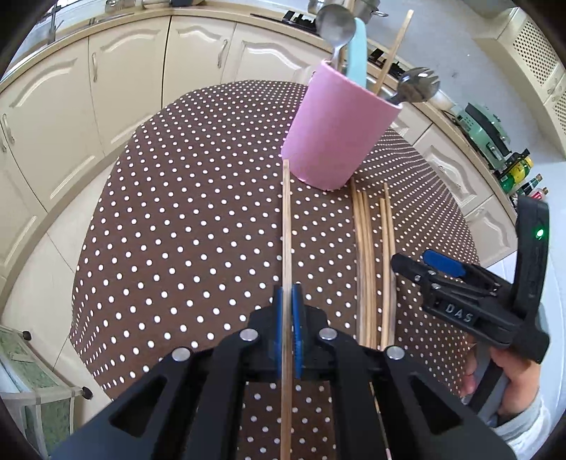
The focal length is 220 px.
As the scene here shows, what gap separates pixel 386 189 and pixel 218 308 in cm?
24.9

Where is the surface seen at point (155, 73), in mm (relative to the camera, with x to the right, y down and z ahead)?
(-689, -872, 755)

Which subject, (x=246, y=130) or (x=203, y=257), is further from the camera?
(x=246, y=130)

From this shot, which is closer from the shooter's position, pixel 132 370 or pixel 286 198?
pixel 132 370

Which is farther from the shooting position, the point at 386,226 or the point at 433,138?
the point at 433,138

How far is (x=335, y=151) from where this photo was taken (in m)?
0.182

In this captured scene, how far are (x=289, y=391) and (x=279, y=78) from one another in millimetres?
911

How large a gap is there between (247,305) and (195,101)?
254mm

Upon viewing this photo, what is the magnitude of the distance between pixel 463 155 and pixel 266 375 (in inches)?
35.31

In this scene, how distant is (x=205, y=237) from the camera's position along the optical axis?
0.151 meters

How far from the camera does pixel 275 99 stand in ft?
0.936

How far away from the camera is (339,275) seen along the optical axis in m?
0.178

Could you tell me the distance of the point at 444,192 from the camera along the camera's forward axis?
363 millimetres

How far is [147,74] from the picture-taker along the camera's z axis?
28.16 inches

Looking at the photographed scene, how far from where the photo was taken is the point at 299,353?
3.09 inches

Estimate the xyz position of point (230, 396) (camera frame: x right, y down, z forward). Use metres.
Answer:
(-0.016, 0.049, 0.052)

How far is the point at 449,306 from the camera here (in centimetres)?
11.9

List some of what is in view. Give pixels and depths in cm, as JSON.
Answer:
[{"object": "pink cup", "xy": [339, 124], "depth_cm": 15.9}]
